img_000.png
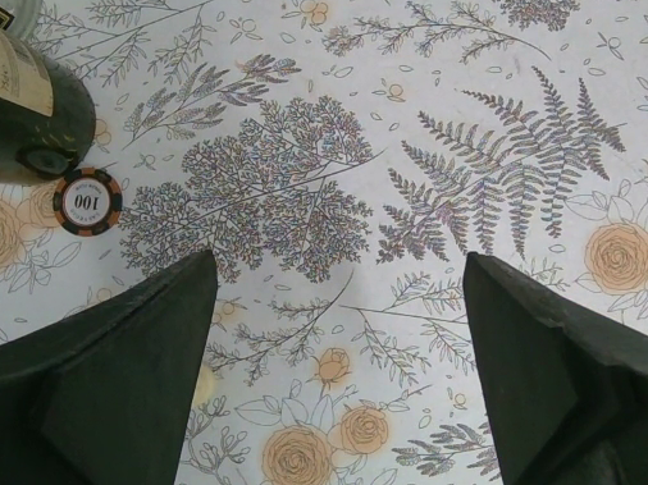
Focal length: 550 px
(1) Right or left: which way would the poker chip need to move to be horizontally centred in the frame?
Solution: right
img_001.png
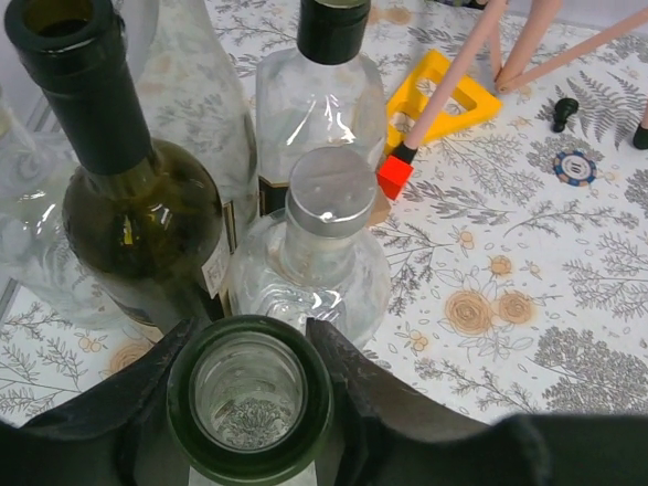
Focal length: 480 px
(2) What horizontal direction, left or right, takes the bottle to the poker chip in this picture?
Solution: right
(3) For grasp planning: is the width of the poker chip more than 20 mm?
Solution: yes
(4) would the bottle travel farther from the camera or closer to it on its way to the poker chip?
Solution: farther
